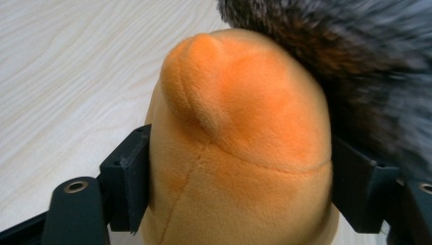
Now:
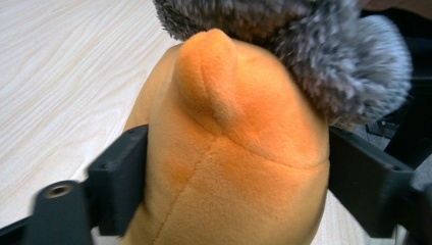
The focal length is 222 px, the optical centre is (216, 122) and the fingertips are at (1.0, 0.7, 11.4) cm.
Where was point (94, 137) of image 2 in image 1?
[125, 124]
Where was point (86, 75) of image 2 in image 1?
[116, 57]
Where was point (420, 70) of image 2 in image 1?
out of view
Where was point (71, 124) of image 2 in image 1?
[103, 108]
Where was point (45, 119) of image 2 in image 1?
[77, 100]
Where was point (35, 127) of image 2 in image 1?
[67, 106]
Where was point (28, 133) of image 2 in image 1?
[60, 112]
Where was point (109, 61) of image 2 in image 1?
[139, 46]
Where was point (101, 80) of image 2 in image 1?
[132, 65]
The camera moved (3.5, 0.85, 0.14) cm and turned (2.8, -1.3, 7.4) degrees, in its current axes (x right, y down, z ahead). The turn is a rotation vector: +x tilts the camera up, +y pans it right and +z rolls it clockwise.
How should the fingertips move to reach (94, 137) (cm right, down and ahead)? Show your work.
In image 1: (125, 124)
Lens distortion: small
Without the rotation = (125, 124) rotated by (-2.8, 1.3, -7.4) degrees = (132, 146)
Disparity in x = 132 - 94 = 38 px
Pixels from centre = 132 - 216 = -84 px
Depth = (focal length * move right - pixels from centre * move ahead) / disparity = (222 * 3.5 - (-84) * 0.14) / 38 = (777 - (-11.76)) / 38 = 788.76 / 38 = 20.8 cm
Right of the camera = (x - centre x) * depth / focal length = (94 - 216) * 20.8 / 222 = -11.4 cm
Down from the camera = (y - centre y) * depth / focal length = (137 - 122) * 20.8 / 222 = 1.4 cm
Offset = (right, down, depth) - fingertips = (-11.4, 1.4, 20.8) - (1.0, 0.7, 11.4) = (-12.4, 0.7, 9.4) cm
Is that point where the fingertips would close? no
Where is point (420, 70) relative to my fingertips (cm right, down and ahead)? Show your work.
In image 1: out of view, so can't triangulate
Depth ~ 24.8 cm
Right of the camera ~ 23.0 cm
Down from the camera ~ -5.8 cm
Offset = (right, down, depth) - fingertips = (23.0, -5.8, 24.8) - (1.0, 0.7, 11.4) = (22.0, -6.5, 13.4) cm
Is that point where the fingertips would close? no
